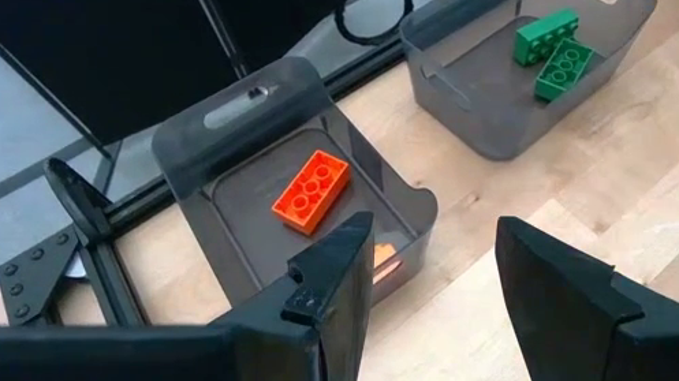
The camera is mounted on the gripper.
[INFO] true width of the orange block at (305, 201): 3.7 cm
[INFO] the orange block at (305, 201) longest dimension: 6.7 cm
